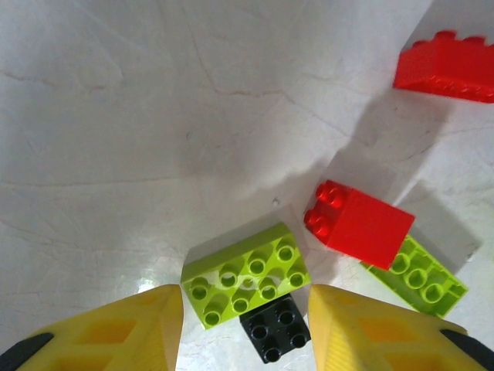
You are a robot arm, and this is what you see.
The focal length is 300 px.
With the gripper fingers opening to 1.7 centimeters, is the red four-stud brick at (360,224) narrow enough to fit between them? Answer yes or no.
No.
Which direction, right or left, gets the red four-stud brick at (360,224) over to the lime eight-stud brick at (245,284)?
Left.
Which way, left or right, should the black four-stud brick at (275,330) be dragged across the image to reach the red four-stud brick at (360,224)?
Right.
Which direction in the image, down or up, should the lime eight-stud brick at (245,284) be moved toward the red four-stud brick at (360,224)?
Up.
Compared to the red four-stud brick at (360,224), is the black four-stud brick at (275,330) down or up on screen?
Down.
